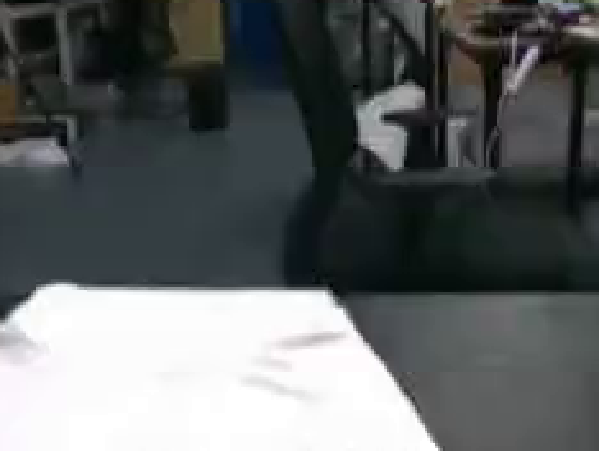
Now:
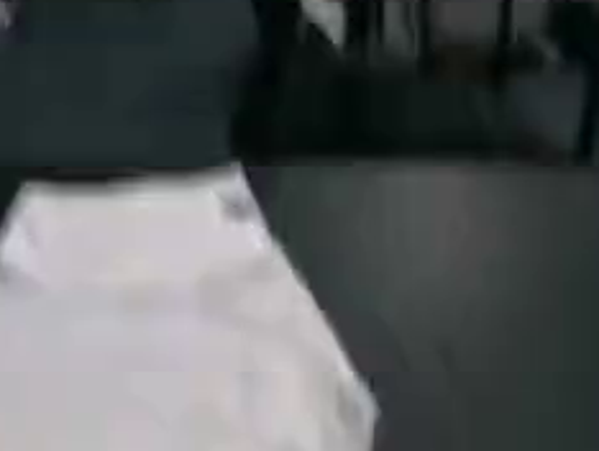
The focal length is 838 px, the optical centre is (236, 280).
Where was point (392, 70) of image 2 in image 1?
[459, 188]
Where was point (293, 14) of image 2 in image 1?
[348, 135]
